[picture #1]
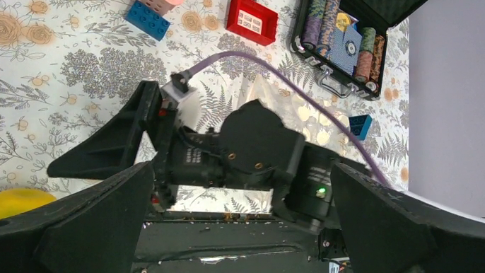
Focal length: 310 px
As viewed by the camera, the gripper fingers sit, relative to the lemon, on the right.
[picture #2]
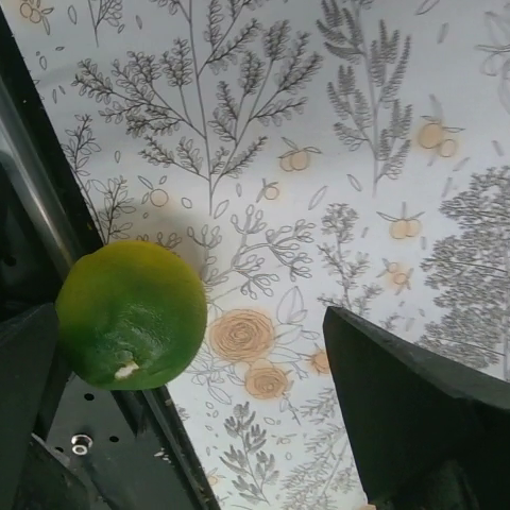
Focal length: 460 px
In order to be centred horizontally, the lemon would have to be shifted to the right.
